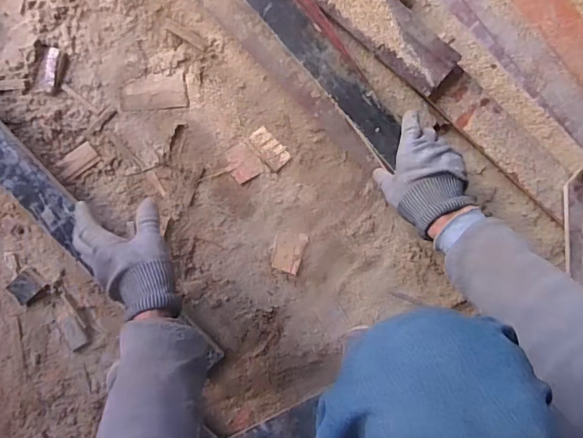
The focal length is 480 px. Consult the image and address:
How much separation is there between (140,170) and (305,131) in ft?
0.82

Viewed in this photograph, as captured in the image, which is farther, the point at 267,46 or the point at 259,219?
the point at 259,219

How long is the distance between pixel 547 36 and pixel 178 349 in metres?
0.63

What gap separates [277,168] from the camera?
27.67 inches

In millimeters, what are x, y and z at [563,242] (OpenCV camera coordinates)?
(396, 34, 700)

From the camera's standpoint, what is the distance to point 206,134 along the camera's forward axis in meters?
0.70

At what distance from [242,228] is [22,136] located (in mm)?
342

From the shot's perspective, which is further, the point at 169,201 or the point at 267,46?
the point at 169,201

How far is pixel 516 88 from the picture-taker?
2.216 feet

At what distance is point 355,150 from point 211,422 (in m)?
0.47

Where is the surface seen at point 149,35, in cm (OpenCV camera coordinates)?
(-20.3, -26.2, 68.3)

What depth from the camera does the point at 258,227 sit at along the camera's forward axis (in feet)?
2.35

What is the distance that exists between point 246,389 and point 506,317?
0.42 meters

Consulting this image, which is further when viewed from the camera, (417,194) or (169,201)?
(169,201)

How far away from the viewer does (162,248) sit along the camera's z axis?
528 mm

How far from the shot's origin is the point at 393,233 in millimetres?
706

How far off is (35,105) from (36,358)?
378mm

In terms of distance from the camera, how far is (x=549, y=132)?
2.228 feet

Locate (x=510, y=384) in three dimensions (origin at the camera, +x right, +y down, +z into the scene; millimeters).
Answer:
(112, 85, 247)

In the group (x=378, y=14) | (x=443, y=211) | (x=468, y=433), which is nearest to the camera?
(x=468, y=433)

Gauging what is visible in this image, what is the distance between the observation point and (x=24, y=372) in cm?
72.4

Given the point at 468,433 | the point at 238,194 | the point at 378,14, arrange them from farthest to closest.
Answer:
1. the point at 238,194
2. the point at 378,14
3. the point at 468,433

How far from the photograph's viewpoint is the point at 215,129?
2.293ft
